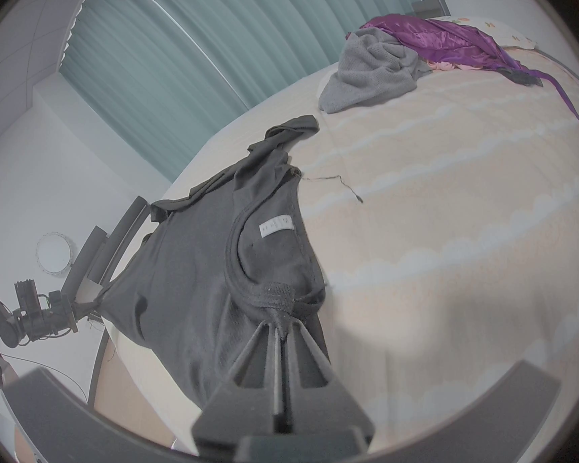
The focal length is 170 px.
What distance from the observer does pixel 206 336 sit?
122 millimetres

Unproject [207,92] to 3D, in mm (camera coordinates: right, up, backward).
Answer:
(-721, 1267, -1207)

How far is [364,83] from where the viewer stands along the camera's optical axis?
0.209 meters

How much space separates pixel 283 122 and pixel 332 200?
1.095ft

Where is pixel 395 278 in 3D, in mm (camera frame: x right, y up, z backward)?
(65, -28, -96)

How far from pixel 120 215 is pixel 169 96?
5.293 feet

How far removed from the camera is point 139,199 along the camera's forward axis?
1768 mm

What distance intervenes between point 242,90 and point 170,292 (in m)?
1.669

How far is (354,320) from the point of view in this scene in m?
0.095

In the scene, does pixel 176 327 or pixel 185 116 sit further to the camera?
pixel 185 116

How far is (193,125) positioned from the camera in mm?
1485

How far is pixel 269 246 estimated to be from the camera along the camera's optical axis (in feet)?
0.472

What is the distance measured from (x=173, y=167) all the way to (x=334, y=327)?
2620mm

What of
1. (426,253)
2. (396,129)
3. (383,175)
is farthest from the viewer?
(396,129)

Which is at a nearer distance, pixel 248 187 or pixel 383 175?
pixel 383 175

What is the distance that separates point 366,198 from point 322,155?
100mm

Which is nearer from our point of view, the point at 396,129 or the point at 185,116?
the point at 396,129

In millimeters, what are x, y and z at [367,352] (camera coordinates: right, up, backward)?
(44, -66, -81)

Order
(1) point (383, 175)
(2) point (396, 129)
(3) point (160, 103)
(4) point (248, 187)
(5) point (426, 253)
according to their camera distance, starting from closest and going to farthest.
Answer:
(5) point (426, 253)
(1) point (383, 175)
(2) point (396, 129)
(4) point (248, 187)
(3) point (160, 103)

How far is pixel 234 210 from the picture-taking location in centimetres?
21.1

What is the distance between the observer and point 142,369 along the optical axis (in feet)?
0.498

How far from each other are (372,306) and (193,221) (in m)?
0.303

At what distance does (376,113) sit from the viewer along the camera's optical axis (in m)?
0.204
